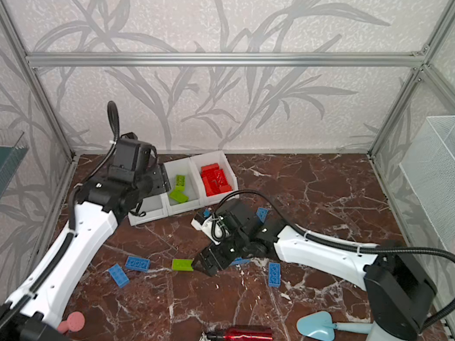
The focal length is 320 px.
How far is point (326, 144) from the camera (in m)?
1.257
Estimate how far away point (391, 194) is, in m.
1.166
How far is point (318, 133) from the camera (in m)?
1.218
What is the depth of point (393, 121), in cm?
112.6
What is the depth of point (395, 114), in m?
1.101
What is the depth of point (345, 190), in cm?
112.0
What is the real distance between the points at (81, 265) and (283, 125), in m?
0.914
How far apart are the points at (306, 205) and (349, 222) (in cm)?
14.2
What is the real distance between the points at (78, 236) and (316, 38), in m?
0.851
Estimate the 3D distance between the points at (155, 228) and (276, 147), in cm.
57.8
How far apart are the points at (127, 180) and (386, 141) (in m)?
1.026
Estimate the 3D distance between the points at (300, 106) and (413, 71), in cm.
34.6
